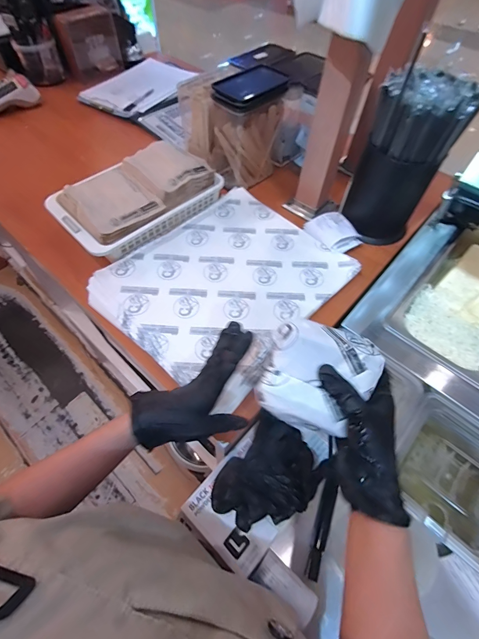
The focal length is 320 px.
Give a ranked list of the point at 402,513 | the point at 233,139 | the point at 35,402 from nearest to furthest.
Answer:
1. the point at 402,513
2. the point at 233,139
3. the point at 35,402

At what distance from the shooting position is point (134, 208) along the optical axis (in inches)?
21.86

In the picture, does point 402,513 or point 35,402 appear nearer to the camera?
point 402,513

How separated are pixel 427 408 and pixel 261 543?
294mm

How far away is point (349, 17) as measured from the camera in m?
0.351

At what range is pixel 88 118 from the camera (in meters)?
0.901

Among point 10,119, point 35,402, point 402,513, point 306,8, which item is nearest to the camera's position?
point 402,513

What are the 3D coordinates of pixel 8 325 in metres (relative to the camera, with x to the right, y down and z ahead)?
(-1.107, 0.027, 1.504)

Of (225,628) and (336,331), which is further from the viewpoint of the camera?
(336,331)

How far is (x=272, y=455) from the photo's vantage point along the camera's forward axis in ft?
1.468

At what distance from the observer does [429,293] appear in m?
0.597

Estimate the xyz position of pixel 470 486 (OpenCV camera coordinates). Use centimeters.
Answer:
(30.4, 21.9, 44.2)

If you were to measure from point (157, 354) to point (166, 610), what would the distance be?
306 mm

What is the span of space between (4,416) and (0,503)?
49.52 inches

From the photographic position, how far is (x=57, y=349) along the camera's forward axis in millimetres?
1473

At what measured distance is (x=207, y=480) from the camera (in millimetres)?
440

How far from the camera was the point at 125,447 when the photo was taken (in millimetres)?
348

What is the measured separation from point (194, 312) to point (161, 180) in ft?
0.924

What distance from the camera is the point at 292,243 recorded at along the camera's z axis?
595 mm

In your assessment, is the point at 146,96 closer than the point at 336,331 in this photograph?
No

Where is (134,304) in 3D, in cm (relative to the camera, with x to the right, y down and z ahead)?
(-16.9, -2.5, 50.9)

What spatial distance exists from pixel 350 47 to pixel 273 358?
1.408 ft

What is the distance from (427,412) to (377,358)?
0.732ft
